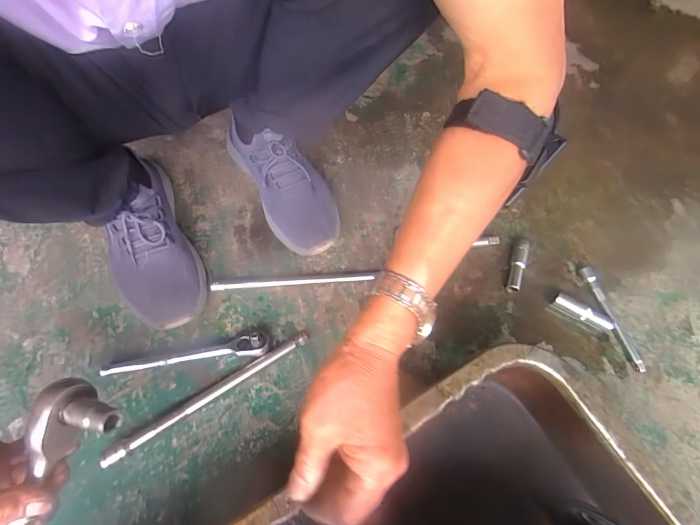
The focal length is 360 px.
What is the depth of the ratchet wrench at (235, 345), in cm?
44.1
